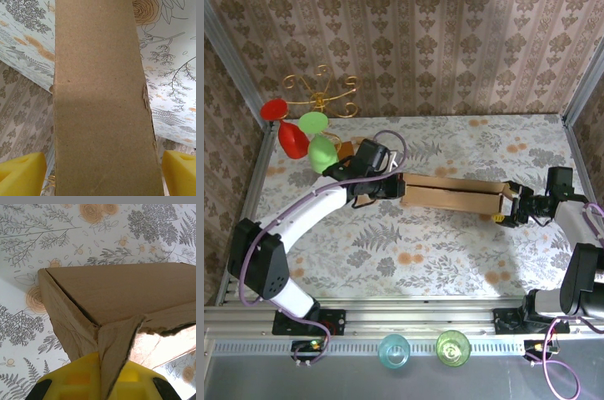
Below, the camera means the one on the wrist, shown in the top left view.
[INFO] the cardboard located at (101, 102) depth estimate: 0.08 meters
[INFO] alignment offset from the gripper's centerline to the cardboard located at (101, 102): 0.00 meters left, 0.04 meters up
